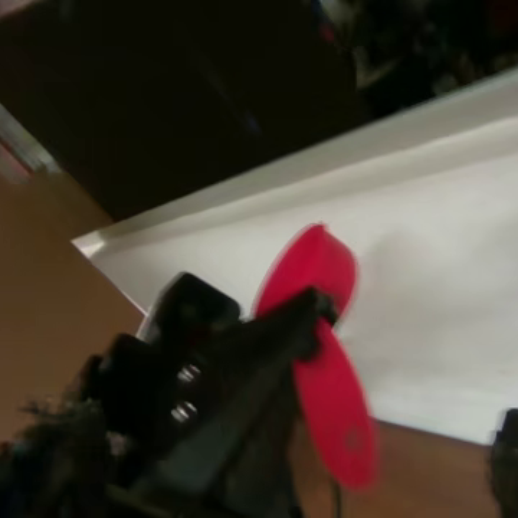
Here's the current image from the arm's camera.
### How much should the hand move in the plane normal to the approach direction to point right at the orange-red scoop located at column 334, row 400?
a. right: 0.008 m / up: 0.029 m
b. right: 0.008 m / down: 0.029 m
b.

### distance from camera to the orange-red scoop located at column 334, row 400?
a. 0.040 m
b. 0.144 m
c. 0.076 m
b.

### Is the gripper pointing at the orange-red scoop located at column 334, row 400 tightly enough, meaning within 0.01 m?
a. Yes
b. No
b.

